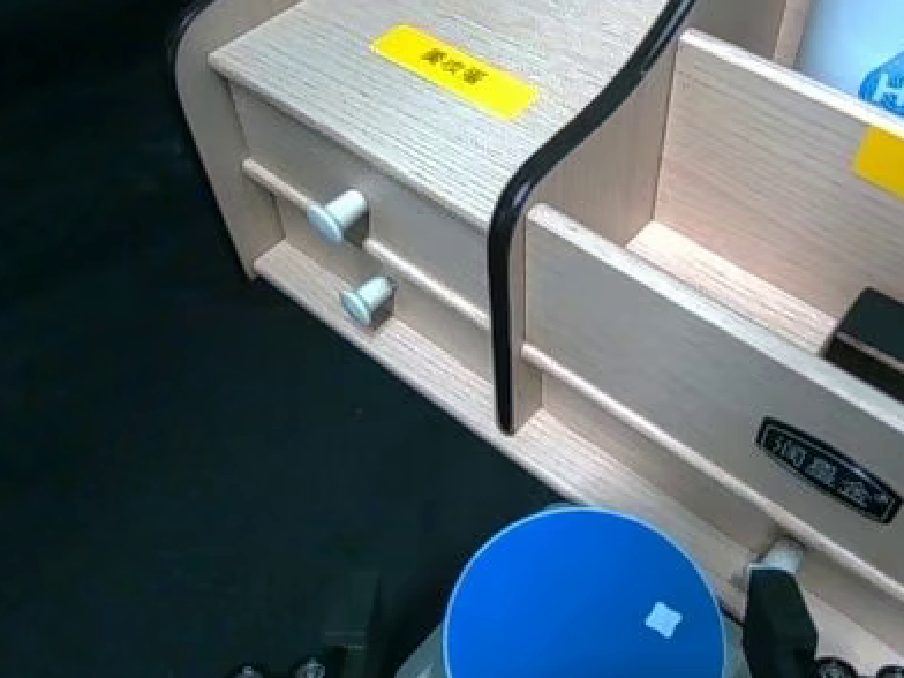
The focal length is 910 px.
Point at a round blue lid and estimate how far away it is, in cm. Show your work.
Position in the image: (582, 635)
Edges: (443, 644), (722, 644)
Size in pixels = 722 − 443 = 279 px
Real size ≈ 5.2 cm
Depth = focal length × real size ÷ size in pixels = 910 × 5.2 ÷ 279 = 17.0 cm
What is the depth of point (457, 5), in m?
0.26
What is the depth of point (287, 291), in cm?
29.4
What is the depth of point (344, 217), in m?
0.23
